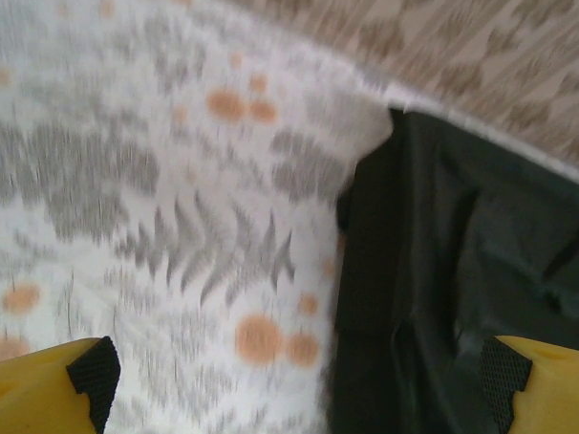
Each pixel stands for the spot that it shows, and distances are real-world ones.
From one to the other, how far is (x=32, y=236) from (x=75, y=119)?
4.41 inches

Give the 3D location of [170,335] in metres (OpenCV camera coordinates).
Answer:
(-0.092, 0.091, 0.286)

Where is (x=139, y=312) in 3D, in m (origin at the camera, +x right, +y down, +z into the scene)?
(-0.115, 0.073, 0.284)

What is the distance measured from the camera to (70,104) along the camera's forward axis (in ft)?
1.081

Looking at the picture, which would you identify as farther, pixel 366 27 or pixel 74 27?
pixel 366 27

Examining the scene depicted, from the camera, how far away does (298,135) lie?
418 mm

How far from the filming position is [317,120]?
43.8 centimetres

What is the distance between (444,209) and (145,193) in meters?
0.251

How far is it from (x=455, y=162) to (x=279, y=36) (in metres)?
0.279

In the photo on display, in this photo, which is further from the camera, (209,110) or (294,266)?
(209,110)

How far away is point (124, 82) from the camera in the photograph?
1.177ft

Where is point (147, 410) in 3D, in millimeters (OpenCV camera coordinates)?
(-101, 137, 261)

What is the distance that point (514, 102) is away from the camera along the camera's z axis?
1.898 feet

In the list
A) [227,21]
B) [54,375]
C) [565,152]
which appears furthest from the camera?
[565,152]

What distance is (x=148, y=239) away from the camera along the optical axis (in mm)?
309

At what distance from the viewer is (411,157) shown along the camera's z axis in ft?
1.018

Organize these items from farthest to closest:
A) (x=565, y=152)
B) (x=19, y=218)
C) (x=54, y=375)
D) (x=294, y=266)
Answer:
(x=565, y=152)
(x=294, y=266)
(x=19, y=218)
(x=54, y=375)

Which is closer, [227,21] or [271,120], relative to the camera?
[271,120]

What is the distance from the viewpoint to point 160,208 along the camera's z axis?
0.323 m

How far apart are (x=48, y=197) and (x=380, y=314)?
273 mm

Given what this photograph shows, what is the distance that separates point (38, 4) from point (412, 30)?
17.05 inches

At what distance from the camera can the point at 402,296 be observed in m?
0.254

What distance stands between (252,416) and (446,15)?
510 mm
